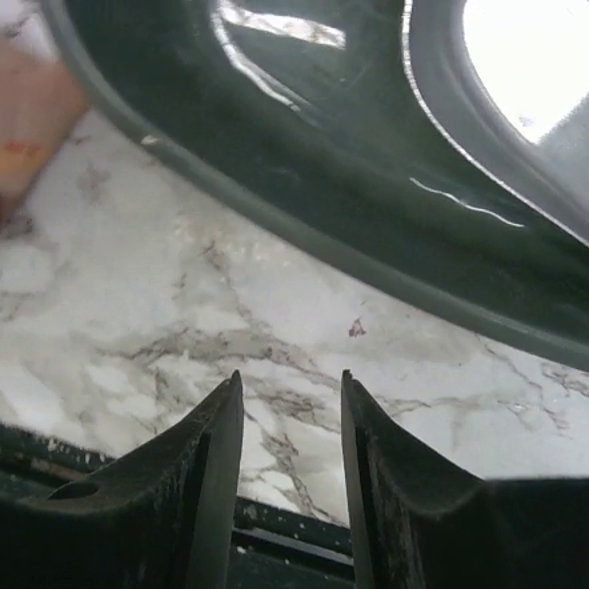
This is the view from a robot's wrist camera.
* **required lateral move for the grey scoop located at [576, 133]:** Right.
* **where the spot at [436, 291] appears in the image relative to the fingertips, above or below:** Above.
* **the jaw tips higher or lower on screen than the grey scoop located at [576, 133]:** Lower.
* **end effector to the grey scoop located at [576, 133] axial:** 9 centimeters.
